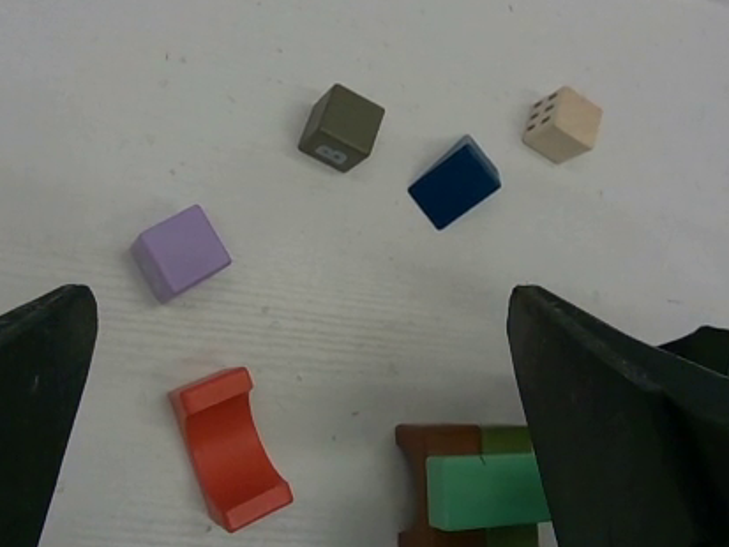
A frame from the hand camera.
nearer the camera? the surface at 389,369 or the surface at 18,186 surface at 18,186
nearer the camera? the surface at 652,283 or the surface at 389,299 surface at 389,299
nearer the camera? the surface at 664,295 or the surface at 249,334 surface at 249,334
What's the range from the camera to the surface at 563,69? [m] 0.436
